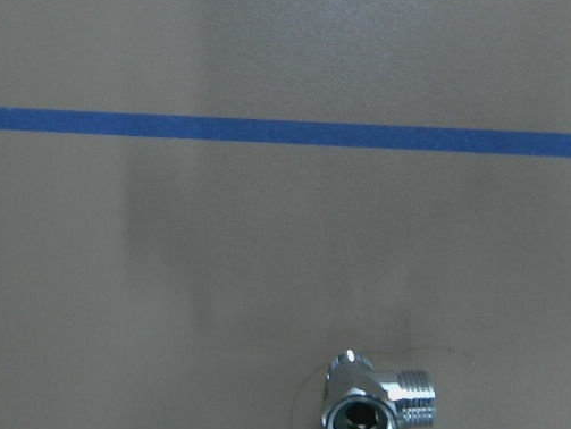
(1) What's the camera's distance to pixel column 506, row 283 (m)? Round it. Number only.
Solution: 0.23
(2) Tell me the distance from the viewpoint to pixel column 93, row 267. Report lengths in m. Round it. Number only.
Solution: 0.24
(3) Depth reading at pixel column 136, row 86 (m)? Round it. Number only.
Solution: 0.23
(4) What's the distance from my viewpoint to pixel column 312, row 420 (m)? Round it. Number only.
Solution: 0.23
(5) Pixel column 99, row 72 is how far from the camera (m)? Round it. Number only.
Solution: 0.24
